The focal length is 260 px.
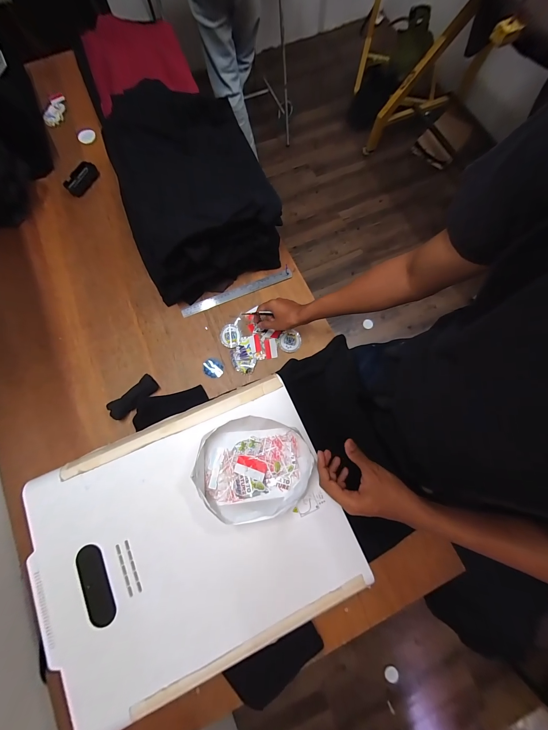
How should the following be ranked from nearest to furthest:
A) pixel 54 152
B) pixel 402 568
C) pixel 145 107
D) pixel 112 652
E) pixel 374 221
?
pixel 112 652
pixel 402 568
pixel 145 107
pixel 54 152
pixel 374 221

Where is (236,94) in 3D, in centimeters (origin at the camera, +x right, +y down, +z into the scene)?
(-19.7, -144.2, 139.8)

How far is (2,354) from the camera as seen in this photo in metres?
0.67

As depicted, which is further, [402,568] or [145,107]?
[145,107]

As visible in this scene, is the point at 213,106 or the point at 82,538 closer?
the point at 82,538

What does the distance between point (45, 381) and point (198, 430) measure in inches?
18.93

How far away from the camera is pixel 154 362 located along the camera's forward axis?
2.274 feet

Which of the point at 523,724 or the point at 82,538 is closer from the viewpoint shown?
the point at 82,538

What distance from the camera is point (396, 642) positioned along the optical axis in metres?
1.19

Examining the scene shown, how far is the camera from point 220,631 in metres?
0.42

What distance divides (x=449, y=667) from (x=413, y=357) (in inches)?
65.47

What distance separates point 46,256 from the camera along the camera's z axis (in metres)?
0.78

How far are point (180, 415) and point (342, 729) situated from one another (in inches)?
67.31

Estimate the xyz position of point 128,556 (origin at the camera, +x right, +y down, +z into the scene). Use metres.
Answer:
(-0.248, 0.328, 0.448)

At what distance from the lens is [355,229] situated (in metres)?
1.73

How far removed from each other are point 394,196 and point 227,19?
1257 mm

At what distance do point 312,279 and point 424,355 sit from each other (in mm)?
1308

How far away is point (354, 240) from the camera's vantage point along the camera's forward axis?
1.70m

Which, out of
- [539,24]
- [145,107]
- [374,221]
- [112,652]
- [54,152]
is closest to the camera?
[112,652]

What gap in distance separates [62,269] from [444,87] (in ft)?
8.34

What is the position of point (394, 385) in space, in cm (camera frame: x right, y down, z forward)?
(22.1, 3.9, 48.3)

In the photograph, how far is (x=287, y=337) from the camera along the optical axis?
2.352ft

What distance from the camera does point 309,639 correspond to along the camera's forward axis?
1.843ft
